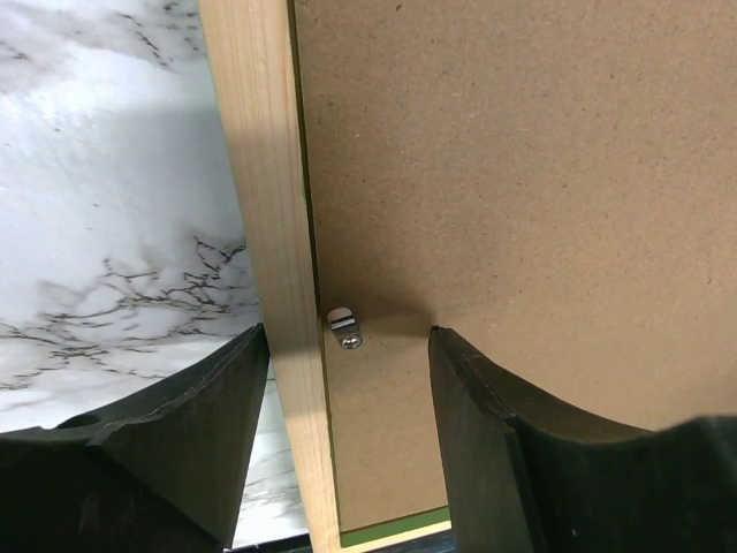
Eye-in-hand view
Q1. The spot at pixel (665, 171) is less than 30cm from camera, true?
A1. yes

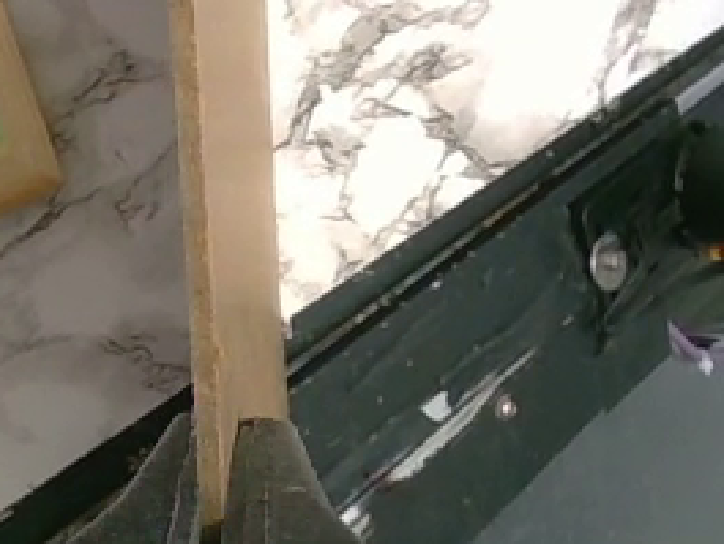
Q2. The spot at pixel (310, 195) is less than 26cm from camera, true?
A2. no

